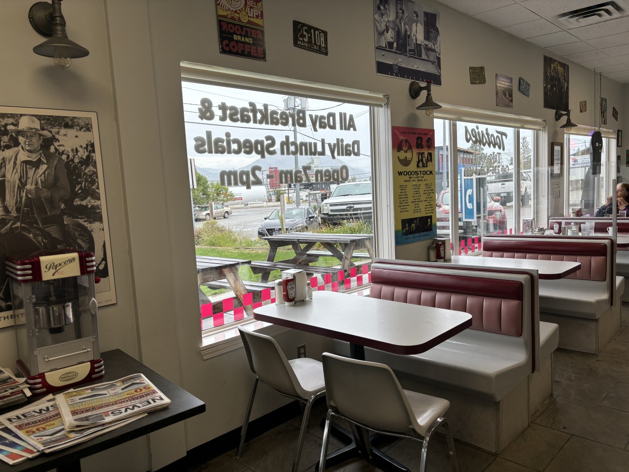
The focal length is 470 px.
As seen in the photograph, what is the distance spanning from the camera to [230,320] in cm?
301

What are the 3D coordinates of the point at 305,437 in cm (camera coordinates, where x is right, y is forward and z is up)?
(-5, 284, -123)

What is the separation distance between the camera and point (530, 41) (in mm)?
5801

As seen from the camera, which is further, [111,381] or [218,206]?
[218,206]

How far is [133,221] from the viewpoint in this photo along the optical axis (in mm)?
2359

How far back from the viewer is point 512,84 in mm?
5543

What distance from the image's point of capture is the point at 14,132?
203 centimetres

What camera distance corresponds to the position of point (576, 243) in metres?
4.21

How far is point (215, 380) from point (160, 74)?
174 centimetres

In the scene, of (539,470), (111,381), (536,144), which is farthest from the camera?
(536,144)

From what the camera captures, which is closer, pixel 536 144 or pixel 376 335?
pixel 376 335

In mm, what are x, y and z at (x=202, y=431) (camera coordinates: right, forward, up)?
(-645, 2674, -1122)

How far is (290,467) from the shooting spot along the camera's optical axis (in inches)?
101

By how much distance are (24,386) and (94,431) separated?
1.71ft

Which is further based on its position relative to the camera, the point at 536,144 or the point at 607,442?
the point at 536,144

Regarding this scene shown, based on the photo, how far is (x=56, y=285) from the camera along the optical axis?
1.88 meters

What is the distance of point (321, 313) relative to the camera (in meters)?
2.63

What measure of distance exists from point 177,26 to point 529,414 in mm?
3084

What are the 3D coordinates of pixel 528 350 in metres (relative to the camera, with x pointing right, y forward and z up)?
(1.27, 2.76, -0.68)

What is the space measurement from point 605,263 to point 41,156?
4.31m

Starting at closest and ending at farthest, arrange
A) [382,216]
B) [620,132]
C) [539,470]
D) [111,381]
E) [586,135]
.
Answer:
[111,381]
[539,470]
[382,216]
[586,135]
[620,132]

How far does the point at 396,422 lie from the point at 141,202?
1616mm

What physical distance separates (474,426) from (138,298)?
6.56ft
